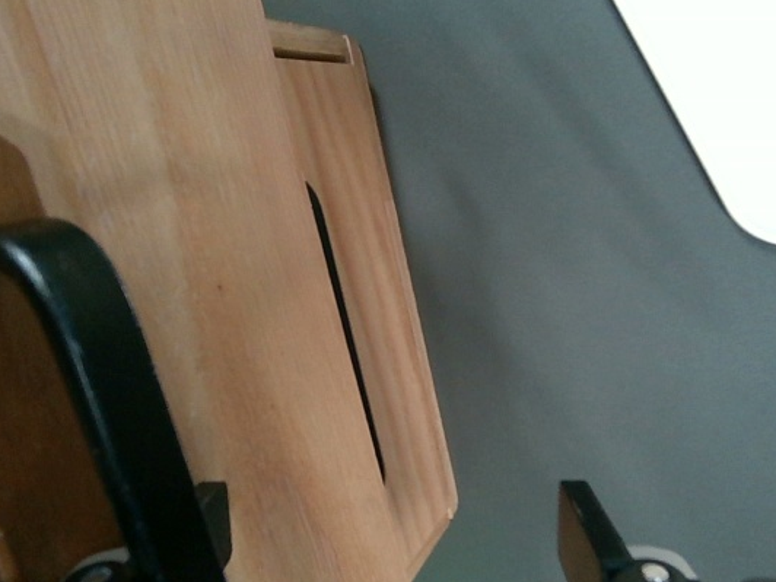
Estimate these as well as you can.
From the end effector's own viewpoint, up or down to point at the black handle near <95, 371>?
Up
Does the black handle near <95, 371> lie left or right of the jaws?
Left
